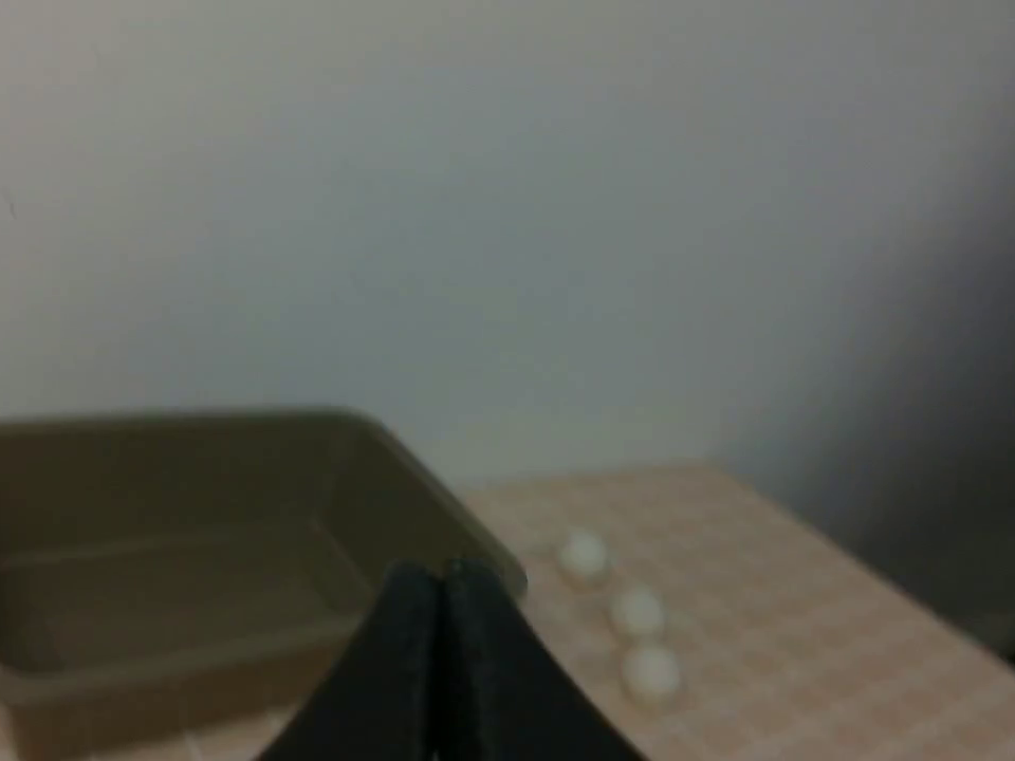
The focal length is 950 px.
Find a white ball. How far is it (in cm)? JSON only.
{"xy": [652, 678], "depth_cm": 60.8}
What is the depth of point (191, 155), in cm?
53.9
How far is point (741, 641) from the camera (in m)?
0.68
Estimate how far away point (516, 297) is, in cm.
72.8
